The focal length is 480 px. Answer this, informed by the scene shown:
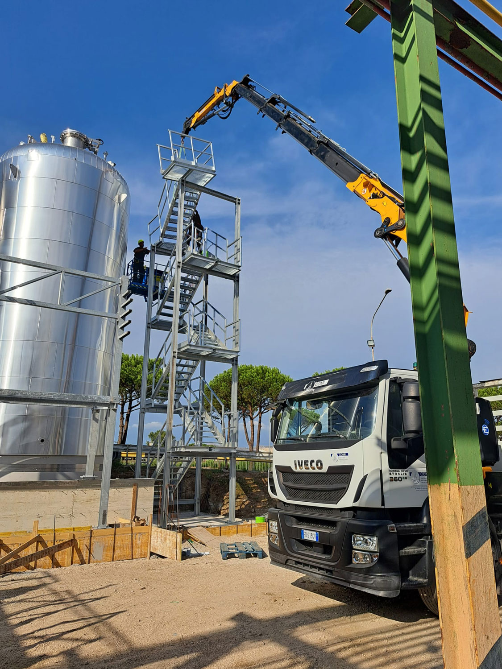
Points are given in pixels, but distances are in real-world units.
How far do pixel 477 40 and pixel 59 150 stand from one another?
15801 mm

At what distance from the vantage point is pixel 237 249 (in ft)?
64.4

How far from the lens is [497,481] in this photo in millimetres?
6875

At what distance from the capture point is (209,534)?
1284 centimetres

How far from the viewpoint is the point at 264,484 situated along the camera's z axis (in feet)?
84.7

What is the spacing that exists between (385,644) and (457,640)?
8.63 ft

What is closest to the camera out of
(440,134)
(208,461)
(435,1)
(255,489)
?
(440,134)

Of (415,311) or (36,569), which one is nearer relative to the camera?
(415,311)

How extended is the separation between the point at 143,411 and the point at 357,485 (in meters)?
15.6

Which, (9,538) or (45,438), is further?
(45,438)

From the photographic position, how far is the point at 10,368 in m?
15.2

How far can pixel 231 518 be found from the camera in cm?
1770

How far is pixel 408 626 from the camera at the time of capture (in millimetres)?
5984

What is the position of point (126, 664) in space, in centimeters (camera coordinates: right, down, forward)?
(-125, 332, 480)

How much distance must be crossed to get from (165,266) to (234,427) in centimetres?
828

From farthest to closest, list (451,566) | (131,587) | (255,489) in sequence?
1. (255,489)
2. (131,587)
3. (451,566)

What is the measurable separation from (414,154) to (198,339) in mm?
14862

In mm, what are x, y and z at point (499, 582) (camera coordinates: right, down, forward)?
(3151, 3143, 6039)

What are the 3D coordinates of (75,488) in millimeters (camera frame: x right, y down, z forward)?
(-4617, 4037, 12531)

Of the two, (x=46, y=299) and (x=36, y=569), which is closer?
(x=36, y=569)

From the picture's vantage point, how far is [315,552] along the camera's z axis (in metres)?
6.34

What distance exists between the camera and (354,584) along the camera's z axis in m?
5.69

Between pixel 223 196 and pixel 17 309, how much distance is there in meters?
9.40
